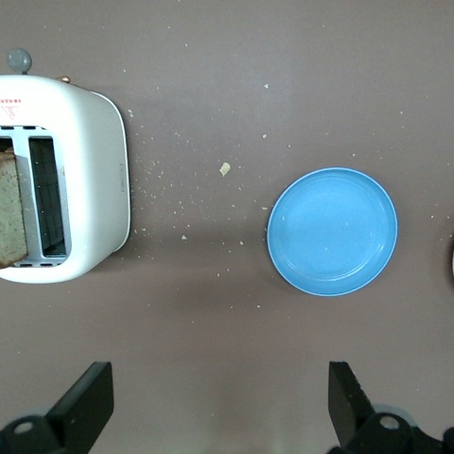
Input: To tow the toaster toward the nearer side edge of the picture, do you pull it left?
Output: Yes.
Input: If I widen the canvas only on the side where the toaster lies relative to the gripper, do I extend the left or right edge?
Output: Left.
